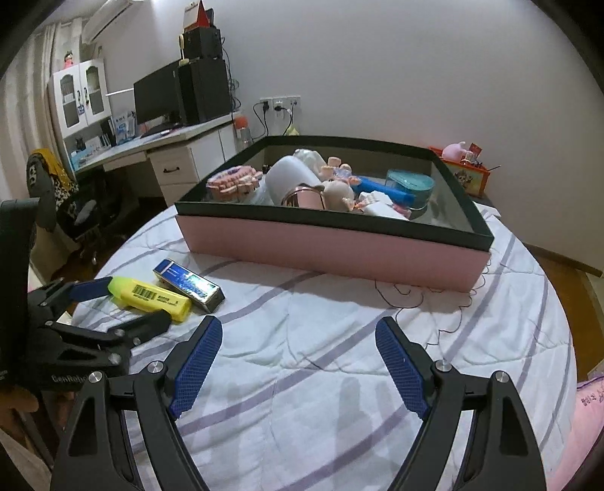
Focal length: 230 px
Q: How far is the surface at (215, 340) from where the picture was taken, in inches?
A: 4.1
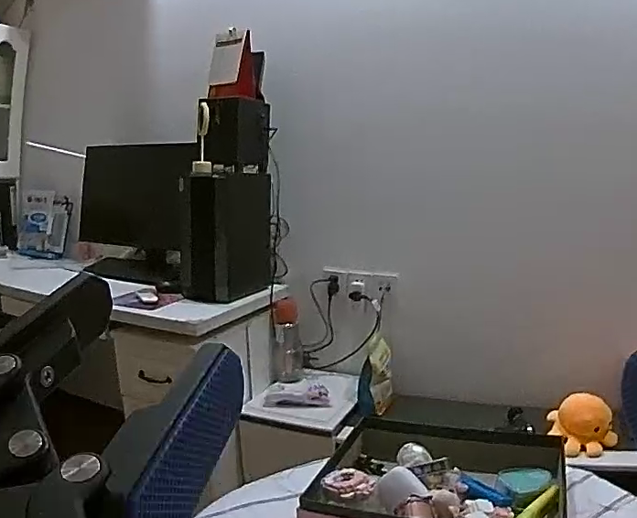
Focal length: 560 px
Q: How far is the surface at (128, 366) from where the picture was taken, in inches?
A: 58.8
